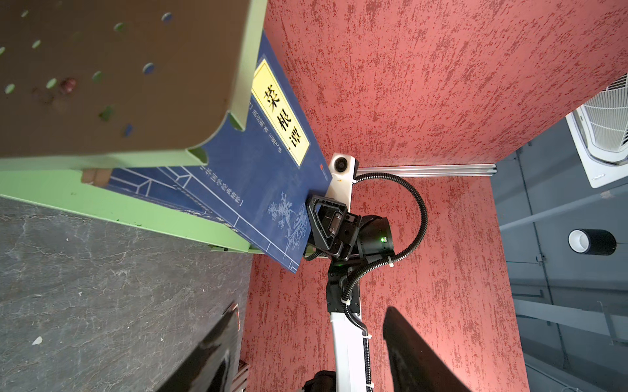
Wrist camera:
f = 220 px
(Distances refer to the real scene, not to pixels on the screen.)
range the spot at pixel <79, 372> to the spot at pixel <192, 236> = 0.234 m
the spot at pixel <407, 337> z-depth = 0.075 m
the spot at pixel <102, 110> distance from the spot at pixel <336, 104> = 0.547 m
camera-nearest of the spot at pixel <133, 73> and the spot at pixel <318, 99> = the spot at pixel <133, 73>
